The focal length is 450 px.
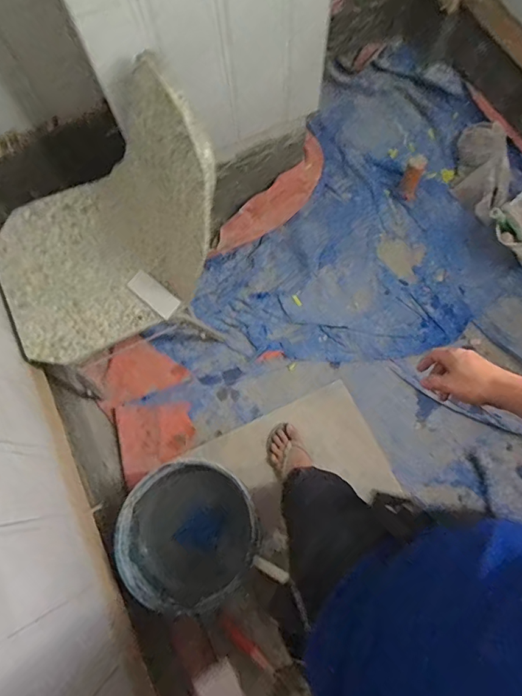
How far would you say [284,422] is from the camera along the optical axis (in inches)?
54.06

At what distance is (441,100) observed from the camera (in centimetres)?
173.6

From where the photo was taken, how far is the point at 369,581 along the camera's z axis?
51.7 centimetres

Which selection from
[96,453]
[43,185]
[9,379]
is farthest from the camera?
[43,185]

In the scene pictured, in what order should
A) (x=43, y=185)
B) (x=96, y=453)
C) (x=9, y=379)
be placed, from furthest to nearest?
1. (x=43, y=185)
2. (x=96, y=453)
3. (x=9, y=379)

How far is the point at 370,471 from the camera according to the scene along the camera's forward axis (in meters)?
1.354

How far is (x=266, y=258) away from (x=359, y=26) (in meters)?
0.987

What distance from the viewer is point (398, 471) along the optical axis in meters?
1.371

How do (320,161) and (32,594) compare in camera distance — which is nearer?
(32,594)

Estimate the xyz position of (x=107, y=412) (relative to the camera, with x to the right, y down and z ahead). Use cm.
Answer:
(-48.4, 20.2, 144.1)

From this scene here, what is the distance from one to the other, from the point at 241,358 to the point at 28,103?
0.958 metres

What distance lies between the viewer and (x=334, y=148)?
1658mm

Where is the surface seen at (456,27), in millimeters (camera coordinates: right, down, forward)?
(717, -1177, 1547)

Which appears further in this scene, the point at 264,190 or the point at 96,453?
the point at 264,190

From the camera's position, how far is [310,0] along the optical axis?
927 millimetres

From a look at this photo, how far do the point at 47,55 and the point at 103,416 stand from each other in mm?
1012

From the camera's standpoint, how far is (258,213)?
1571mm

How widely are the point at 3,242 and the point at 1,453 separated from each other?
57.5 centimetres

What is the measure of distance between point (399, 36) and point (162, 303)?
1.472 metres

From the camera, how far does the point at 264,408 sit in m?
1.444

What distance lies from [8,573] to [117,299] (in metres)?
0.630

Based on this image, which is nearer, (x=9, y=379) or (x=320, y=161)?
(x=9, y=379)

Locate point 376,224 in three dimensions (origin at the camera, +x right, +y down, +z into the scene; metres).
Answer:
(0.427, -0.456, 1.605)
